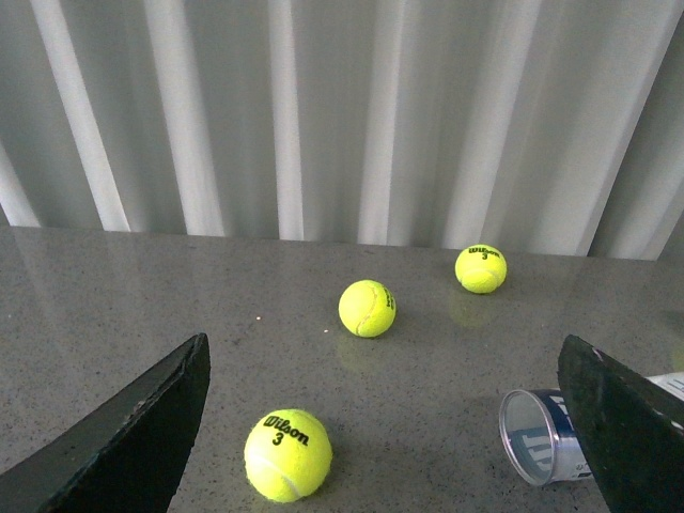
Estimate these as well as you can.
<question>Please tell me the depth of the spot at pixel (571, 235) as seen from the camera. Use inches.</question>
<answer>27.4 in, roughly.</answer>
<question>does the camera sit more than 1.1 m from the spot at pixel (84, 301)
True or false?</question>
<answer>False.</answer>
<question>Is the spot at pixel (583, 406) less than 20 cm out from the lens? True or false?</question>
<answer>True.</answer>
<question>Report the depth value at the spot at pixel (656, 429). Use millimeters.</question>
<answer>About 73 mm.</answer>
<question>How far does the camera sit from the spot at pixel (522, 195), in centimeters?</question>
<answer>Approximately 68.2 cm.</answer>
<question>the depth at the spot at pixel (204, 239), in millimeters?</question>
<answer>About 694 mm.</answer>
